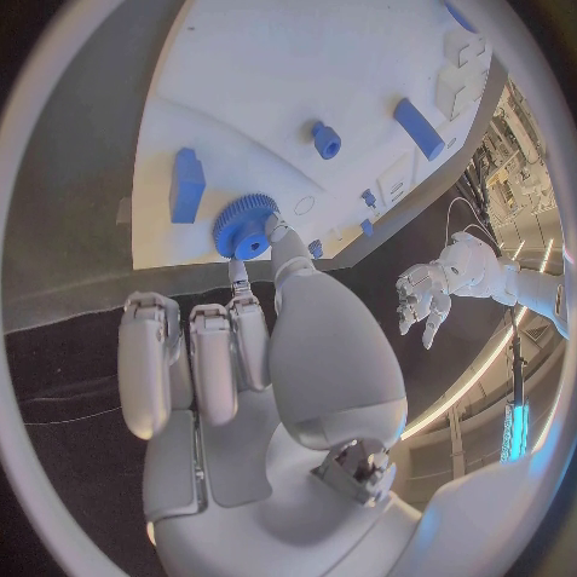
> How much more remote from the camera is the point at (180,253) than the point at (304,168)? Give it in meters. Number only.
0.024
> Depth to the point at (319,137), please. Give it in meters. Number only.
0.069
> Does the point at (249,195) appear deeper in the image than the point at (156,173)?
yes
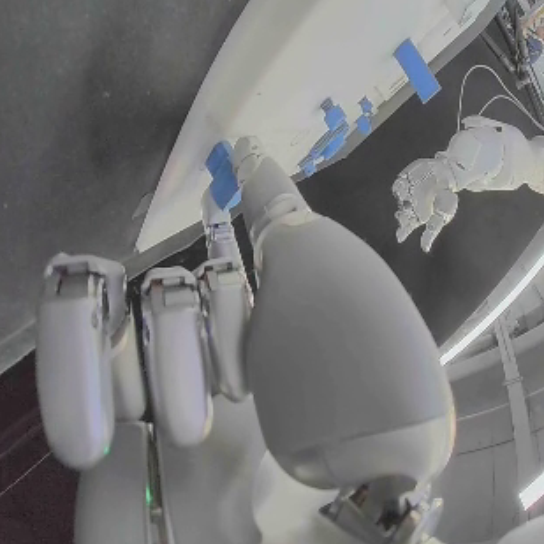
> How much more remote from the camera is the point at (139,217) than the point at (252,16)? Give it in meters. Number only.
0.074
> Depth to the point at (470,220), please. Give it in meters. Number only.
0.959
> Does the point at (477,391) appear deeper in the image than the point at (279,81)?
yes
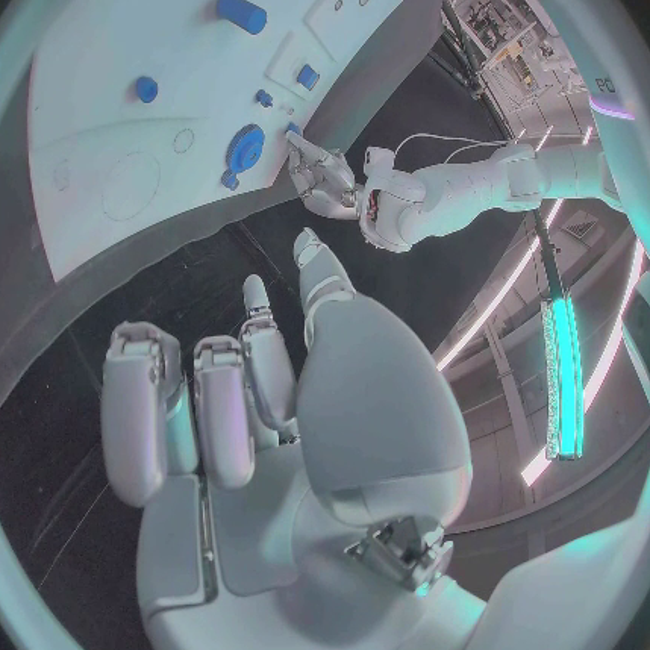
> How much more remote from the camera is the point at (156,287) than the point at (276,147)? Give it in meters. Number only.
0.257
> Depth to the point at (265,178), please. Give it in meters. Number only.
0.346
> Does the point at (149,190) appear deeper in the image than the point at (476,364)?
no
